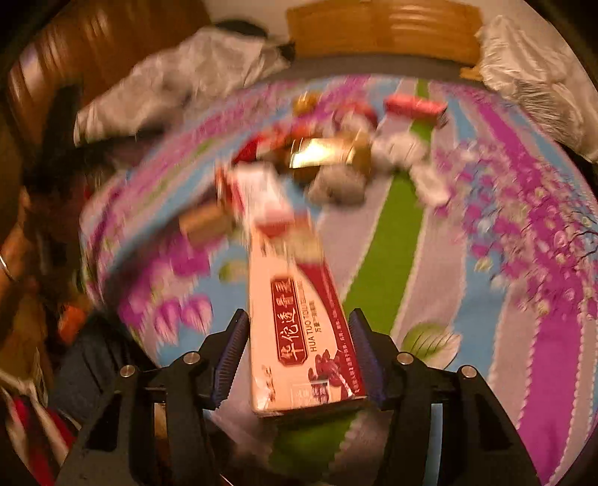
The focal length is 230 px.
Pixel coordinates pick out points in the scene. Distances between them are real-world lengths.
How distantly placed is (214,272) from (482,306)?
26.0 centimetres

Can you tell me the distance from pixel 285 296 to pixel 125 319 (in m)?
0.243

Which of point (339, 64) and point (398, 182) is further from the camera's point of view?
point (339, 64)

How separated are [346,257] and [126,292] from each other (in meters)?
0.296

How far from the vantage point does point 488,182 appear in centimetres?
22.2

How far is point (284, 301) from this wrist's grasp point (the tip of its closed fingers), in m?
0.014

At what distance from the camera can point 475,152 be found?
0.268 metres

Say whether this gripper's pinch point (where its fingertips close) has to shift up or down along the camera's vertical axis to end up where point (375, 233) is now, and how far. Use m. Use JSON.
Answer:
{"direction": "up", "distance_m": 0.058}

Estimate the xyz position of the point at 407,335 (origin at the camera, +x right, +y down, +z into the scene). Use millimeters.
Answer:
(82, 61, 152)

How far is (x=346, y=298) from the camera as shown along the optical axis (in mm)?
187

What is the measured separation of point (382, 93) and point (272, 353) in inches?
28.47

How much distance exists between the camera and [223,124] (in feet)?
2.011

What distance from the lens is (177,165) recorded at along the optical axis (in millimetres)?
488

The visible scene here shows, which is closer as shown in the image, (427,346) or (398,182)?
(427,346)

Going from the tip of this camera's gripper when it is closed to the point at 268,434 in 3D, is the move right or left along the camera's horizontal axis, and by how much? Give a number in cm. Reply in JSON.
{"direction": "left", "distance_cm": 2.3}

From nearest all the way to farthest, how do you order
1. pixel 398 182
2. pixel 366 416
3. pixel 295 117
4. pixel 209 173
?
pixel 366 416 → pixel 398 182 → pixel 209 173 → pixel 295 117

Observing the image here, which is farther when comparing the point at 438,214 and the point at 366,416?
the point at 438,214

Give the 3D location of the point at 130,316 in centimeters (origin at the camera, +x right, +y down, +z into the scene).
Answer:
(-21.3, 7.9, 22.7)

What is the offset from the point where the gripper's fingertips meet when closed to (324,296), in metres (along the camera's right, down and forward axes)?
(0.015, -0.011, 0.008)

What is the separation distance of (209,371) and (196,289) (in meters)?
0.170

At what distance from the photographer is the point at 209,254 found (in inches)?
9.88

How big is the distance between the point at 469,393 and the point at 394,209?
21.2cm

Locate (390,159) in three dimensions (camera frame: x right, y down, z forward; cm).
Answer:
(11.0, -11.5, 24.7)

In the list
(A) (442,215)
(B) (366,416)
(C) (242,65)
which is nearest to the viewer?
(B) (366,416)

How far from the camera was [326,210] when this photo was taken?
0.257m

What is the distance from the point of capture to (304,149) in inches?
10.10

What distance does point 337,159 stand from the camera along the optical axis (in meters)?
0.241
